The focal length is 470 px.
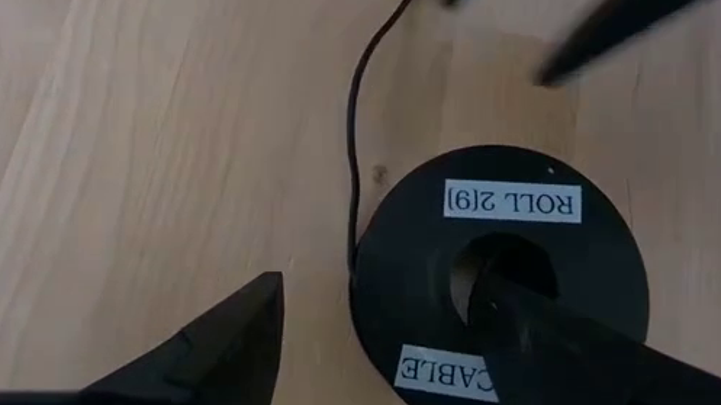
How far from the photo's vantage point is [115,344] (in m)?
0.123

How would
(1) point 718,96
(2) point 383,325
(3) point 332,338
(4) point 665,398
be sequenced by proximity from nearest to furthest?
(4) point 665,398 → (2) point 383,325 → (3) point 332,338 → (1) point 718,96

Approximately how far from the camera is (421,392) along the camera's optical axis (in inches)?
4.03

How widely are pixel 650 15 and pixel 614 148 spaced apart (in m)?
0.061

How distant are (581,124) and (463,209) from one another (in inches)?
2.42

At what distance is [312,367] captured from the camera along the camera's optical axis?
12.5 centimetres

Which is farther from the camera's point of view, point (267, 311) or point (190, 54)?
point (190, 54)

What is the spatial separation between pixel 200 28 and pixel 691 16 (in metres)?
0.157

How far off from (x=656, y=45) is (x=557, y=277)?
95 millimetres

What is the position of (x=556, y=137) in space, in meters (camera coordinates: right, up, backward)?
(0.059, 0.020, -0.145)

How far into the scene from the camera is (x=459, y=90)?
0.146 m

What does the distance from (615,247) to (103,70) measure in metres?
0.150

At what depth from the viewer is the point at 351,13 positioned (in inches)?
5.88

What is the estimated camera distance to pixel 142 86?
0.458ft

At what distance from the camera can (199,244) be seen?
0.428 ft

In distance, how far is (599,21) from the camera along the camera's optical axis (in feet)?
0.320

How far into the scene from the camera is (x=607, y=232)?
11.2 centimetres

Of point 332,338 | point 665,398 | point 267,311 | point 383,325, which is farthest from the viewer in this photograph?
point 332,338

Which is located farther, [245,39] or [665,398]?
[245,39]

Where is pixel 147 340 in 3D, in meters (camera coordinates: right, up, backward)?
(-0.058, -0.038, -0.124)

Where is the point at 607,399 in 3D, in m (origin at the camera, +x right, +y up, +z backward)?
(0.032, -0.026, -0.063)

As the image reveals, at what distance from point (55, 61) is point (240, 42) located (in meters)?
0.057
